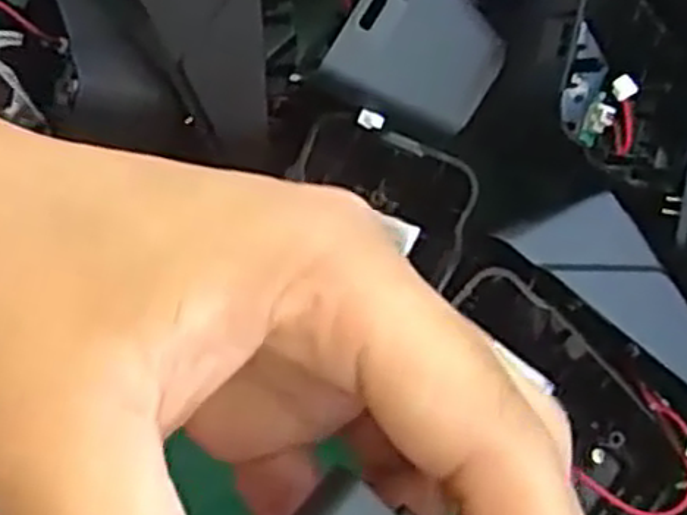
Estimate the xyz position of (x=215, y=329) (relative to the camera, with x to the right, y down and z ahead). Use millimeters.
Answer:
(-18, 10, 127)

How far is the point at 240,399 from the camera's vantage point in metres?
0.161

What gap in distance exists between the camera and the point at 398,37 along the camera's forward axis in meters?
0.218

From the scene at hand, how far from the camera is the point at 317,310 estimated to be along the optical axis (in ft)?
0.421

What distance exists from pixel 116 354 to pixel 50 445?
1.5cm

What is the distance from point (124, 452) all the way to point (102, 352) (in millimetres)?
14

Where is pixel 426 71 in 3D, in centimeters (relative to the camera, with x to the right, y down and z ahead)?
(1.9, -4.4, 22.3)

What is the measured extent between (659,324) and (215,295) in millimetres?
130

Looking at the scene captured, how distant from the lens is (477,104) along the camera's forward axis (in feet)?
0.754

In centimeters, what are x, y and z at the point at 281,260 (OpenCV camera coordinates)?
(-0.9, 0.0, 12.8)

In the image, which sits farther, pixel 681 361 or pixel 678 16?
pixel 678 16

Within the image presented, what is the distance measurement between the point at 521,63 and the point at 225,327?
129 mm

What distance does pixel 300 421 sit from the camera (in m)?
0.165

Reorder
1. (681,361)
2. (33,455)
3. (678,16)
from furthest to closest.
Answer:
1. (678,16)
2. (681,361)
3. (33,455)

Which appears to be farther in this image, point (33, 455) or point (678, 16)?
point (678, 16)

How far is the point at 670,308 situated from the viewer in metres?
0.224

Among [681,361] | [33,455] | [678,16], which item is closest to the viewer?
[33,455]

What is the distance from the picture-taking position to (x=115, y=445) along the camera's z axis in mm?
117

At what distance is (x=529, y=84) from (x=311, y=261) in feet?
0.387

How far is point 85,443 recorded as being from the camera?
0.116m

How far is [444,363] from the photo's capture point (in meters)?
0.127
